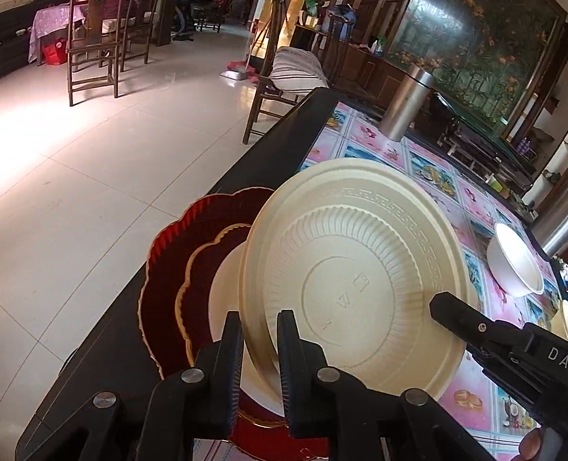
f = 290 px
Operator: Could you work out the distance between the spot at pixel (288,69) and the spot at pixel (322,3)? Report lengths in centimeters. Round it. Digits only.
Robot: 208
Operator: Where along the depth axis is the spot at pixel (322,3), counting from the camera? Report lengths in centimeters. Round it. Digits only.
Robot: 246
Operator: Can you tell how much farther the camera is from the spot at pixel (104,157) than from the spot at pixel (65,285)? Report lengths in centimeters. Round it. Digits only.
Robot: 51
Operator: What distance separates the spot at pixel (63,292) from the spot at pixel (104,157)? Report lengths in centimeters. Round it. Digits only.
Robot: 85
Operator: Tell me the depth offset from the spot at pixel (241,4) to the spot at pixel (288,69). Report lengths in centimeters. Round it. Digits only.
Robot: -342
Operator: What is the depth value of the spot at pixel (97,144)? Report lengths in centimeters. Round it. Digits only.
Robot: 140
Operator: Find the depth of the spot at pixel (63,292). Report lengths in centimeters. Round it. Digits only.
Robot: 82
